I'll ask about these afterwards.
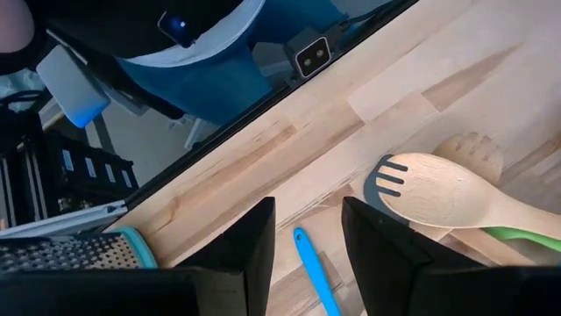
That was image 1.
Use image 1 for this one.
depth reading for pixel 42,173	44.5 cm.
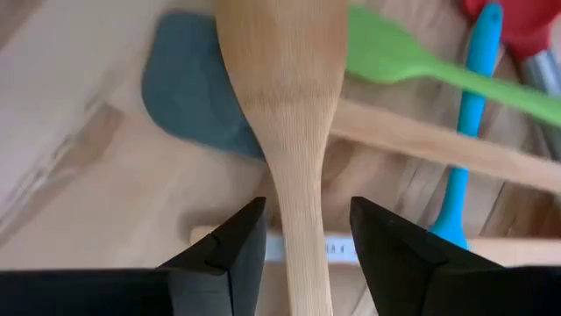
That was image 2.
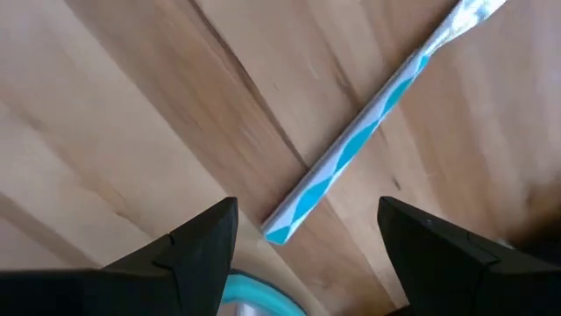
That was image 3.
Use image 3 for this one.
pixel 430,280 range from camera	7.5 cm.
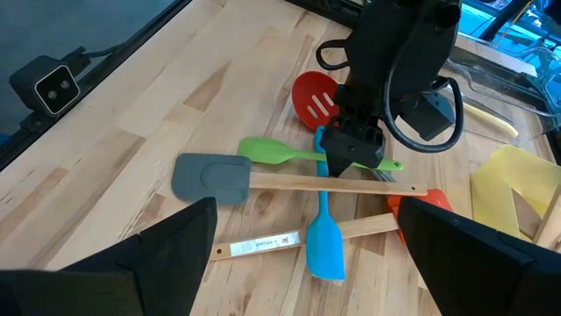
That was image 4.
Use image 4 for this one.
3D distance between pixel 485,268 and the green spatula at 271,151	30.1 cm.
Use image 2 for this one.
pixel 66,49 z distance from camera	12.8 cm.
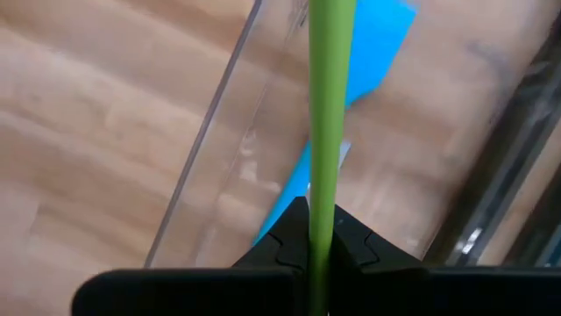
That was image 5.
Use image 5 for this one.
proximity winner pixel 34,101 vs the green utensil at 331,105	The green utensil at 331,105.
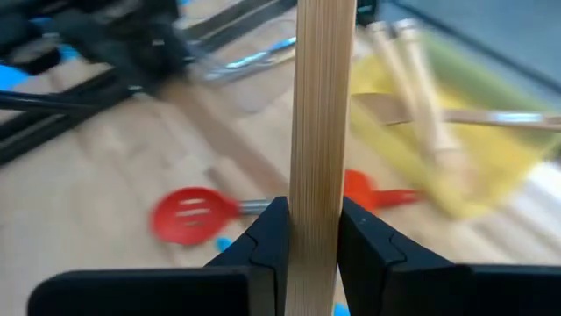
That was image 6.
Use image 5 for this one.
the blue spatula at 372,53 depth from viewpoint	17.6 cm.
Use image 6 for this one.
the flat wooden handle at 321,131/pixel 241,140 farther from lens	Pixel 241,140.
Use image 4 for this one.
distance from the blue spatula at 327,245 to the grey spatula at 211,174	14.9 cm.
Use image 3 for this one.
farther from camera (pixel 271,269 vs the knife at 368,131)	Pixel 271,269.
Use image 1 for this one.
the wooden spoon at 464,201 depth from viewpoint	24.5 cm.
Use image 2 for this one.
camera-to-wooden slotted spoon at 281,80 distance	12.5 cm.
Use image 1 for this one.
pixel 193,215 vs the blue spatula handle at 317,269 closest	The blue spatula handle at 317,269.
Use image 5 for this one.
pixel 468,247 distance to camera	20.5 cm.
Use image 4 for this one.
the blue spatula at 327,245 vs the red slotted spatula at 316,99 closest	The blue spatula.
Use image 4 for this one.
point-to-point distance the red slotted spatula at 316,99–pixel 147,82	23.3 cm.
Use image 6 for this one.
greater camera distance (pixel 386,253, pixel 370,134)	Pixel 370,134.
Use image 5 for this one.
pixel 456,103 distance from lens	18.7 cm.
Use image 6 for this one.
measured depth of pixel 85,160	45.3 cm.
